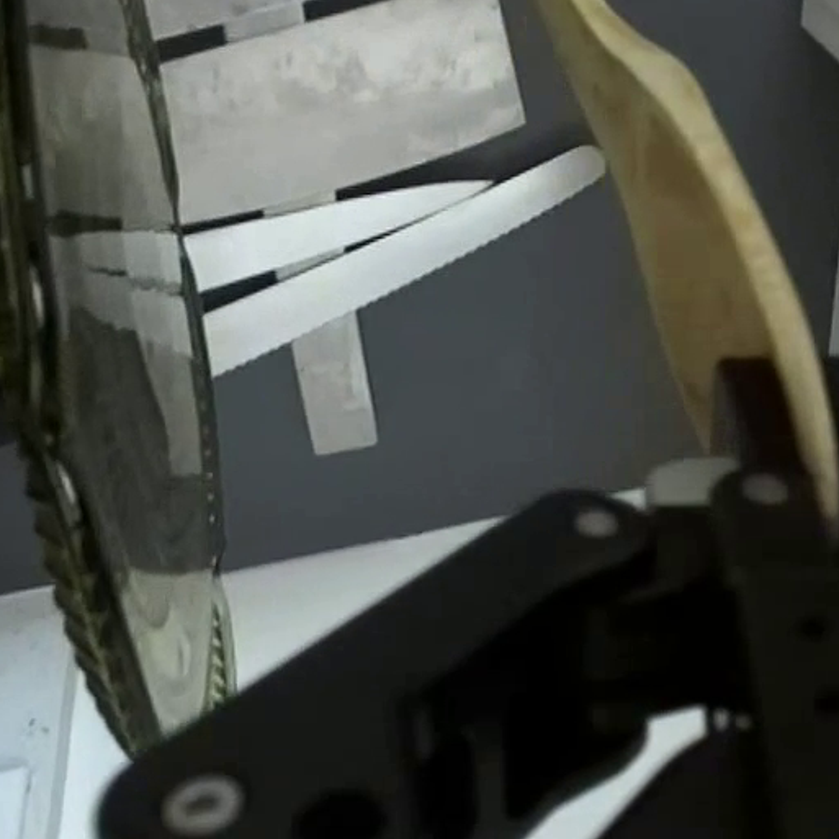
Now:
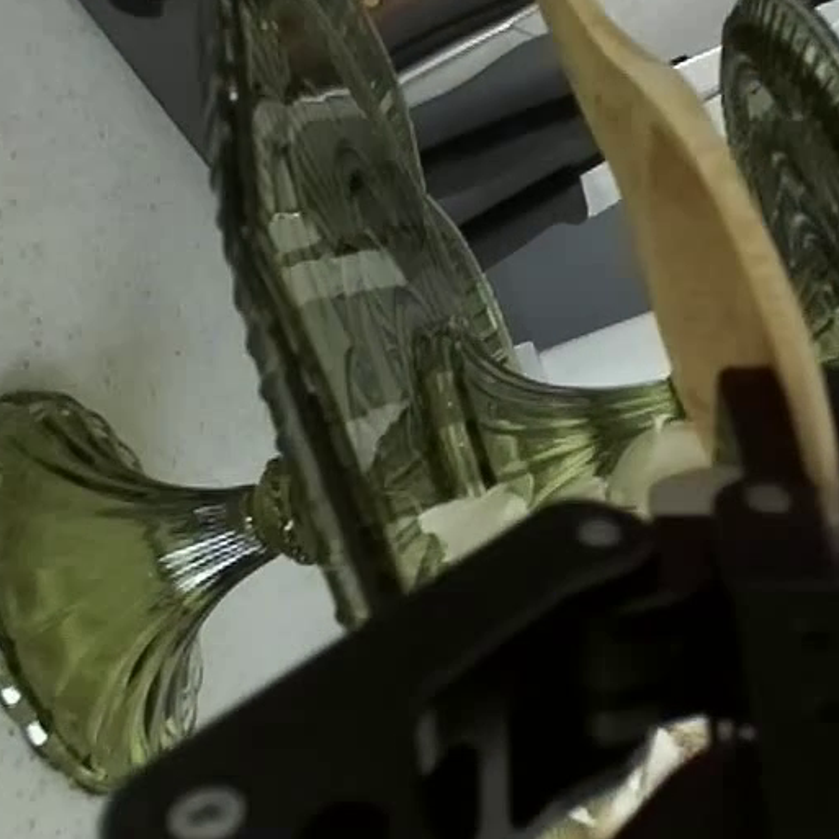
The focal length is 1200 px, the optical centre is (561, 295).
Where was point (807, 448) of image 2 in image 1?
on the gripper
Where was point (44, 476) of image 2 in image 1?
out of view
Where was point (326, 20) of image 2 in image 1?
out of view
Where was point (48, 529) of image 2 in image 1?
out of view
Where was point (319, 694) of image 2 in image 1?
on the gripper
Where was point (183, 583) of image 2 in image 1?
out of view
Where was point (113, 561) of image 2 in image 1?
out of view
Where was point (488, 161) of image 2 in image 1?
hidden
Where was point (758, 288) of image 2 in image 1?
moved
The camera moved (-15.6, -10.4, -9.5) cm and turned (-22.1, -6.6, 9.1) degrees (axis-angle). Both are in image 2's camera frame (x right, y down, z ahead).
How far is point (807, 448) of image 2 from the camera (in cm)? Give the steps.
Same point in image 1: it moves with the camera, so can't triangulate
Depth by eye ≈ 14.0 cm
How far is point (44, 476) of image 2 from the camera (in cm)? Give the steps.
Same point in image 1: out of view, so can't triangulate
Depth by eye ≈ 31.0 cm
